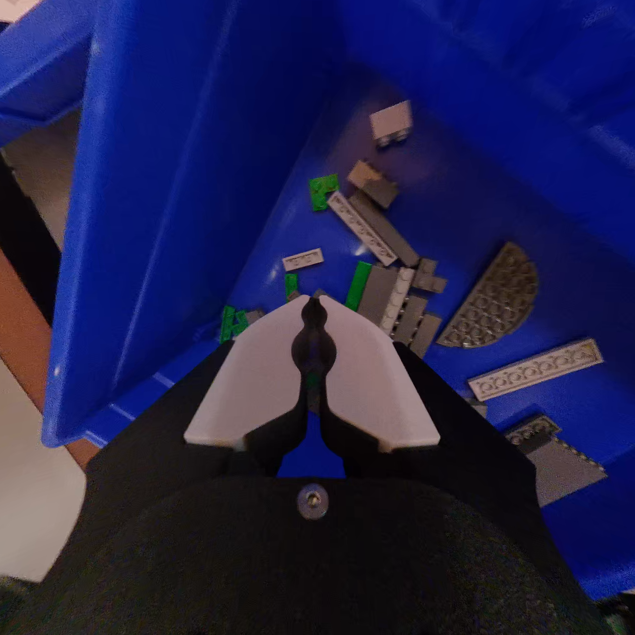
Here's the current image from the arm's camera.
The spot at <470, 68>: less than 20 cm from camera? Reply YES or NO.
YES
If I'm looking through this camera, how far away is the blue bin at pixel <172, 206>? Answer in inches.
Approximately 3.5 in.
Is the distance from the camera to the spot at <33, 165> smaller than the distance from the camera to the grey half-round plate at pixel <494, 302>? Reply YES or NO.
NO
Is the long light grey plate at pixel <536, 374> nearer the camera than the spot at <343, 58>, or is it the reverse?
Closer: the spot at <343, 58>
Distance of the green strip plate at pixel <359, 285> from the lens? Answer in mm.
It's about 159 mm away.
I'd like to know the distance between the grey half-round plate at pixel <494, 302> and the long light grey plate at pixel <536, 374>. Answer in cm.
Just about 5.2 cm.
